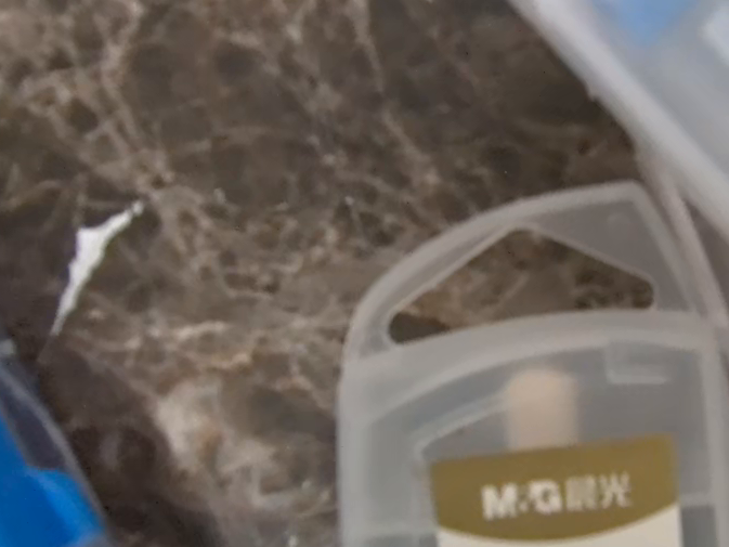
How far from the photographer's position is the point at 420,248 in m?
0.09

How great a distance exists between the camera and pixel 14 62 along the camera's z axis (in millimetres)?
99

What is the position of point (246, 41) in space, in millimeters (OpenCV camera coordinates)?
(-12, -24, 92)

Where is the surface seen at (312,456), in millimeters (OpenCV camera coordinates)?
(-5, 21, 94)

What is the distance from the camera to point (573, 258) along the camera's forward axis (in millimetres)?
83

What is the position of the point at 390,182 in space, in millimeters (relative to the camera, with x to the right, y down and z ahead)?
(4, -10, 89)

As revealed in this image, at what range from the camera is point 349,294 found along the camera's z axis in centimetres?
9.1

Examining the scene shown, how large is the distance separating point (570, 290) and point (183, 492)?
0.176 ft

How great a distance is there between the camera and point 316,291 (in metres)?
0.09

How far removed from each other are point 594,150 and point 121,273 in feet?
0.19

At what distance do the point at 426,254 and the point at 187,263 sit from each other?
0.03 metres

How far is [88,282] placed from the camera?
9.9cm

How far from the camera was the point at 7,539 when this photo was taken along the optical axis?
0.09 m

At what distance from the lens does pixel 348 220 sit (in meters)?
0.09

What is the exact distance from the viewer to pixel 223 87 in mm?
93
